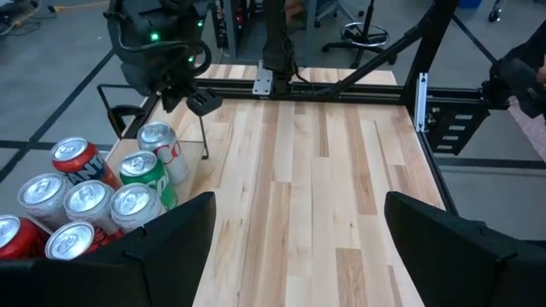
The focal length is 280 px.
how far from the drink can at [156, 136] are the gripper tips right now Looks like 42.3 cm.
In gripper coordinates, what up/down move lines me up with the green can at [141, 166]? It's 10.4 cm down in the gripper's frame.
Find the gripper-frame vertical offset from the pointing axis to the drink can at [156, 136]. You'd move 7.4 cm down.
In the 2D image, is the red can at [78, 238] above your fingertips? No.
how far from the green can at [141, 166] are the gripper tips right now Looks like 37.7 cm.
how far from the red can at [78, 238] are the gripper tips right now Looks like 35.3 cm.
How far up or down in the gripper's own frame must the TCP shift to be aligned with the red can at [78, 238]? You'd move 15.7 cm down.
